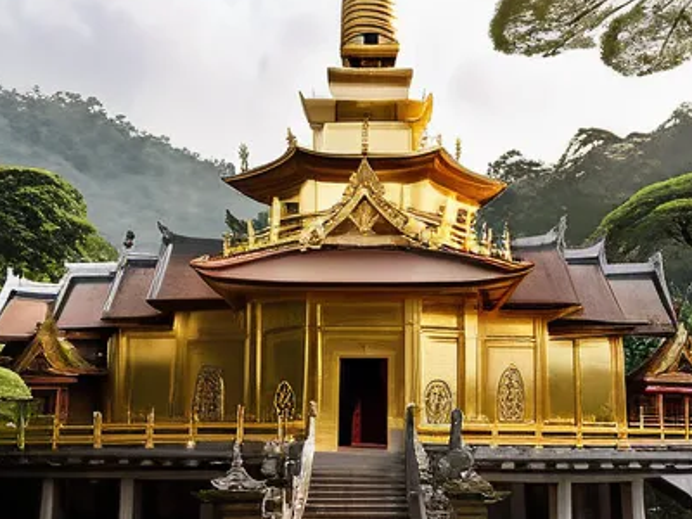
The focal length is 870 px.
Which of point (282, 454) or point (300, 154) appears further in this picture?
point (300, 154)

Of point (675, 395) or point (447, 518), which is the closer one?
point (447, 518)

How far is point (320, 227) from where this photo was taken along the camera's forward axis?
64.0ft

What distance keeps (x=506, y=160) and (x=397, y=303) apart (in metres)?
41.6

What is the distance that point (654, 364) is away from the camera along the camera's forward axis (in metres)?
23.1

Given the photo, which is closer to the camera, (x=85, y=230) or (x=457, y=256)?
(x=457, y=256)

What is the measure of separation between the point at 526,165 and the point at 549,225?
20.6ft

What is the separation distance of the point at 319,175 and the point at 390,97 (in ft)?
11.3

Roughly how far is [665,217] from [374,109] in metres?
11.0

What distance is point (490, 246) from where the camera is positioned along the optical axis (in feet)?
71.1

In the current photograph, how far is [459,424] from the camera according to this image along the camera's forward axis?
563 inches

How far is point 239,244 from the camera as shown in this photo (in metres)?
22.3

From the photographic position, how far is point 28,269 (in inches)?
1417

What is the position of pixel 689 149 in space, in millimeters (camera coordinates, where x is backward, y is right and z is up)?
(-54143, 21280, 6766)

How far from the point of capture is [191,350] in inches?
872

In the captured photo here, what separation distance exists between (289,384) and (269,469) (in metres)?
6.84

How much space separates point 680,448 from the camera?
2010cm

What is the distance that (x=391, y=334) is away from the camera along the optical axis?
62.9 feet

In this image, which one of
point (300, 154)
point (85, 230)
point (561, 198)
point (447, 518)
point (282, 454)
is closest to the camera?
point (447, 518)

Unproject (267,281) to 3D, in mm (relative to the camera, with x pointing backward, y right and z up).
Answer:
(-18305, -1658, -466)

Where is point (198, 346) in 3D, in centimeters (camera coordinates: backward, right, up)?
(-2210, -378, -224)

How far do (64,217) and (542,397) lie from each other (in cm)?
2473

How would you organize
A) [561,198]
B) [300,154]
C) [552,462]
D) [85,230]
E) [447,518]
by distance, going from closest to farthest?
[447,518]
[552,462]
[300,154]
[85,230]
[561,198]
